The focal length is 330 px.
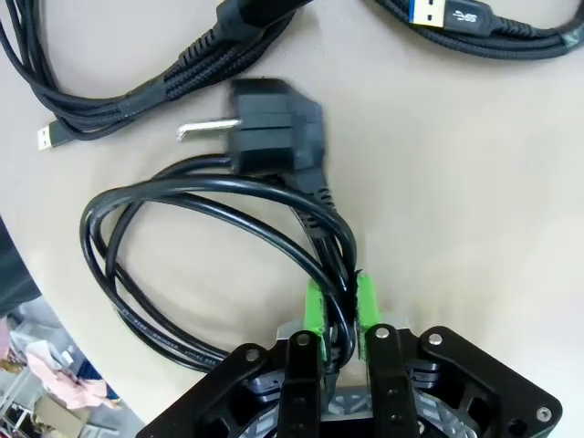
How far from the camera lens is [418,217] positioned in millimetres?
152

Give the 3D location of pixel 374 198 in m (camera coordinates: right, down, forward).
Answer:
(0.038, -0.012, 0.150)

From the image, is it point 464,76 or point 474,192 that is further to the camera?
point 474,192

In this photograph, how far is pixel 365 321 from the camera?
116 millimetres

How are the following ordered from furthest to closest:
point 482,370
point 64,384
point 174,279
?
1. point 64,384
2. point 174,279
3. point 482,370

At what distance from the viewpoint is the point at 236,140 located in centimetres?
11.6

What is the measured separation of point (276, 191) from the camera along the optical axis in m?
0.12

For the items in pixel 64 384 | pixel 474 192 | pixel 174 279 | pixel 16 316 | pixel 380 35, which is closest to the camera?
pixel 380 35

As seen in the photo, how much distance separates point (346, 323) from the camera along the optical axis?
14.7cm

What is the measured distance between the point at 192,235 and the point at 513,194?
0.17 metres

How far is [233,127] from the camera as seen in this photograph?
0.12m

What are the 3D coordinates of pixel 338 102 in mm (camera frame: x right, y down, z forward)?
(19, -51, 132)

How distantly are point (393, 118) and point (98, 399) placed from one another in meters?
2.61

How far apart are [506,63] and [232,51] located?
118 millimetres

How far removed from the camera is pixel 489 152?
13.3 centimetres

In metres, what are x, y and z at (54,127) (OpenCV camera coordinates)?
(-0.129, -0.052, 0.140)

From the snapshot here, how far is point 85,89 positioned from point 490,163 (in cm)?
20.4

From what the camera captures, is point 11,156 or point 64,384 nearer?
point 11,156

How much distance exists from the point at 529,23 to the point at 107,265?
25.7 centimetres

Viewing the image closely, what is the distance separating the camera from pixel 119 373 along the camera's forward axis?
250 mm

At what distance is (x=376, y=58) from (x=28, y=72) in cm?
17.1

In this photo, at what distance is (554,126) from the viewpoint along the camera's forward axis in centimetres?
12.1

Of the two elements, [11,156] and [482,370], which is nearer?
[482,370]
